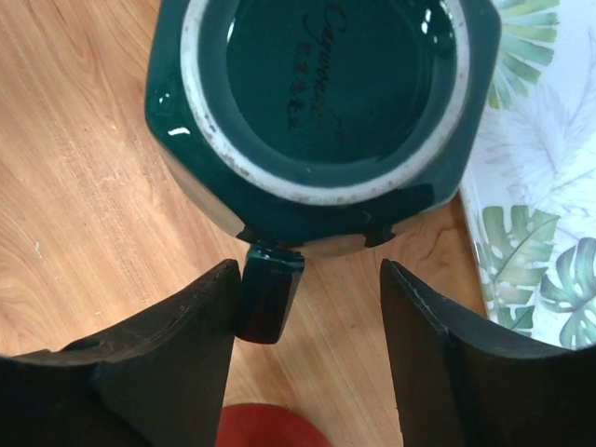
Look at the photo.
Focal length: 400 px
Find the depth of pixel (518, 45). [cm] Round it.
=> 16
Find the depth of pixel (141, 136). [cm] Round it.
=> 17
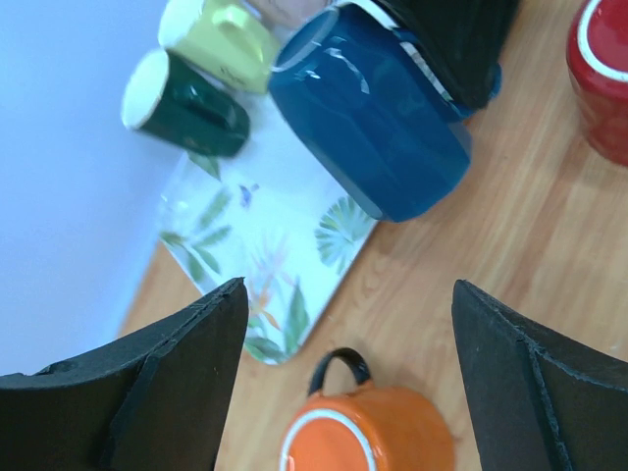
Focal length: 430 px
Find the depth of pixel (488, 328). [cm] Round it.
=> 11
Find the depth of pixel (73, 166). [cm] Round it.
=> 51
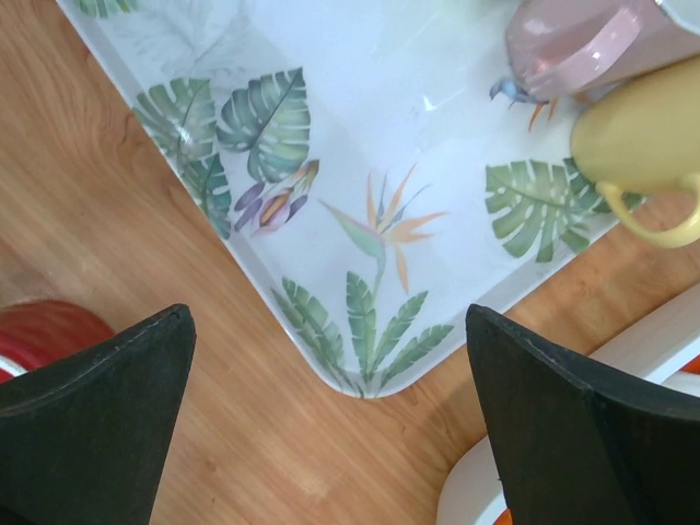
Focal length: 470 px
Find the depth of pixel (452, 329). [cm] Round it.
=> 30
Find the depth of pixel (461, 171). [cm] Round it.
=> 31
